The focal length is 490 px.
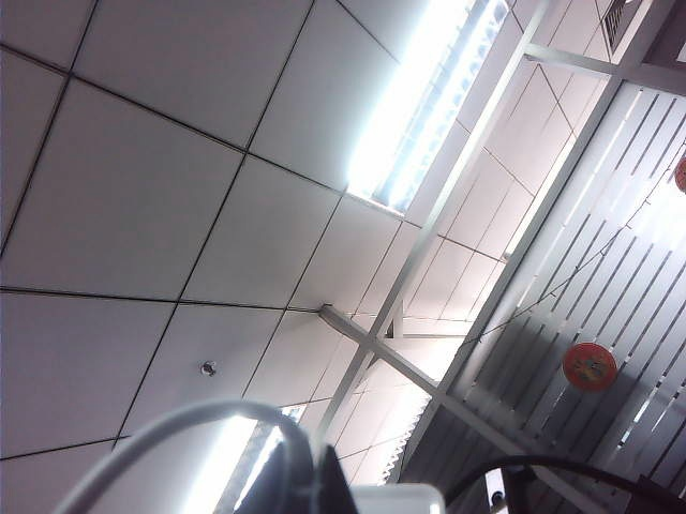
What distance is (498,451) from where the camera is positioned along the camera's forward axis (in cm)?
178.6

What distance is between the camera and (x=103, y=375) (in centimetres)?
155.9

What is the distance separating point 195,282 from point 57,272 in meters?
0.434

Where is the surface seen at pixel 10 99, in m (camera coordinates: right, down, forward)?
(-0.748, -0.349, 1.064)

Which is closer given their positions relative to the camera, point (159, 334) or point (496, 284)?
point (159, 334)

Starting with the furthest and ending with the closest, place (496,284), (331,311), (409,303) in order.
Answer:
(409,303), (331,311), (496,284)

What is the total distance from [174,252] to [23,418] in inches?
25.15

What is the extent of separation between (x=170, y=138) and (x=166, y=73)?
174 mm

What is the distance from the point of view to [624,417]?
159.5cm

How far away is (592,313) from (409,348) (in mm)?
913

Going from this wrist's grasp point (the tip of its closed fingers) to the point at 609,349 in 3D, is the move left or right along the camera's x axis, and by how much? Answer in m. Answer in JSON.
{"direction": "right", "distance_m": 0.875}

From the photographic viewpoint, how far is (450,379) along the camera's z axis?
1916 mm

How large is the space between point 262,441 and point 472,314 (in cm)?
186.4

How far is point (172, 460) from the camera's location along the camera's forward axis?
6.508ft

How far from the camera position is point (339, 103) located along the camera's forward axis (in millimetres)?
1768

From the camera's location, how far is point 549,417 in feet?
5.670

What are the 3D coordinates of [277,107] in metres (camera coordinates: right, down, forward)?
(-0.244, -0.488, 1.578)

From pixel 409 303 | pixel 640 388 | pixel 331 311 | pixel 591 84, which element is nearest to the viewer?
pixel 640 388

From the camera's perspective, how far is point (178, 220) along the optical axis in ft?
4.928

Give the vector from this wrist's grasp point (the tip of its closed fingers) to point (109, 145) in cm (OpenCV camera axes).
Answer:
(-61.4, -32.9, 116.3)

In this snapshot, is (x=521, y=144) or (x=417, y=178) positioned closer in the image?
(x=417, y=178)

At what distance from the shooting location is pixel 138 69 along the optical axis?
4.023 ft

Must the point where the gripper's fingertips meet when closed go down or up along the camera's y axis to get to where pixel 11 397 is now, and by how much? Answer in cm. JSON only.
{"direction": "down", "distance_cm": 35.4}

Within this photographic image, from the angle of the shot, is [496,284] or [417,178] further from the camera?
[417,178]

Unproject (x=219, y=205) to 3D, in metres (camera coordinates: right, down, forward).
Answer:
(-0.433, -0.173, 1.584)

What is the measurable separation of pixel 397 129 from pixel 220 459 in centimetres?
166.8

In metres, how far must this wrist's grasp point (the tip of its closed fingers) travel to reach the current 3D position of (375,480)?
3.767
